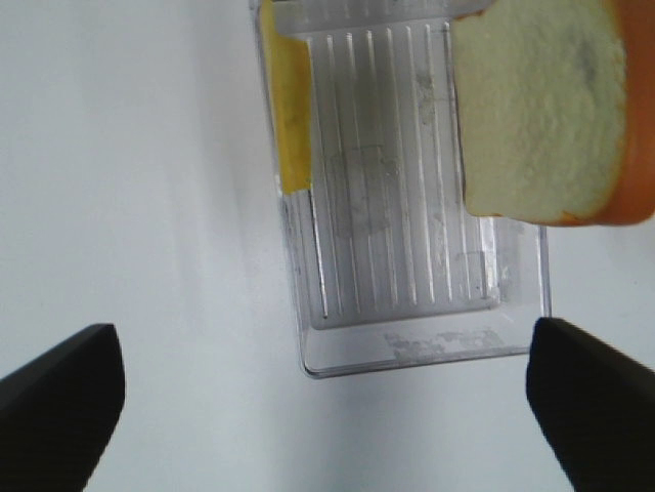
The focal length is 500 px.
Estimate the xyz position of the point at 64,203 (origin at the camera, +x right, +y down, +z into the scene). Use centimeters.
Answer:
(-14.9, -1.1, 29.1)

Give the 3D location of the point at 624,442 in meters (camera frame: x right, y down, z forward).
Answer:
(0.052, 0.038, 0.088)

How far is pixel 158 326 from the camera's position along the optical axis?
30.3cm

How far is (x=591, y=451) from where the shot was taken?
0.098m

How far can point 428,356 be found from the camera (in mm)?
268

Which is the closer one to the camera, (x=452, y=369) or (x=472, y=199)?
(x=472, y=199)

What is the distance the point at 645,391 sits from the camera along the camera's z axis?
85mm

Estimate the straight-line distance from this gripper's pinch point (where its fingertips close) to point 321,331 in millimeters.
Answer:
191

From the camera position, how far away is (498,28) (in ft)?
0.769

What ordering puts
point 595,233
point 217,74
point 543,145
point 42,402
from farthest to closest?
point 595,233 → point 217,74 → point 543,145 → point 42,402

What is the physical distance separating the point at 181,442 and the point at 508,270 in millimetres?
226

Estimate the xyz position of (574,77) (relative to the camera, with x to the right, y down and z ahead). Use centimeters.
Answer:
(9.1, -5.3, 18.6)

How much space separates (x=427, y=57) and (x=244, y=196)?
133 mm

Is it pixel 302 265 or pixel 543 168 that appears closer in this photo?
pixel 543 168

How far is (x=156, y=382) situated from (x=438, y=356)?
0.168 metres

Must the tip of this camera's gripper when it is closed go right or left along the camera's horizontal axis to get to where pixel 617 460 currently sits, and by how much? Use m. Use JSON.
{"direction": "right", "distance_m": 0.052}

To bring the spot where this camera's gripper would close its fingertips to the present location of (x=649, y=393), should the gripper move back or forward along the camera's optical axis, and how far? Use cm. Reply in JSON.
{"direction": "back", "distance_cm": 3.6}

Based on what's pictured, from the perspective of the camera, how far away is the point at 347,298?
1.009 feet

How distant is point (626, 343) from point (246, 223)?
250 mm

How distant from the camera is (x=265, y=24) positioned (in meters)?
0.229

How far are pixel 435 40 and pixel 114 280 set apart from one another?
0.765 ft

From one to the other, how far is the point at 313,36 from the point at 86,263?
0.185 meters

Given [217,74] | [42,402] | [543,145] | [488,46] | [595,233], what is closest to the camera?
[42,402]

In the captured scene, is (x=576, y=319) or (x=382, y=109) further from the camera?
(x=576, y=319)

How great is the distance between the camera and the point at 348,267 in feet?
1.002

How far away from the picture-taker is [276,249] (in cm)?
30.2

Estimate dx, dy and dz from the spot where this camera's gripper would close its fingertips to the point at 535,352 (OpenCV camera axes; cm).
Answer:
(4.9, -0.2, -0.3)
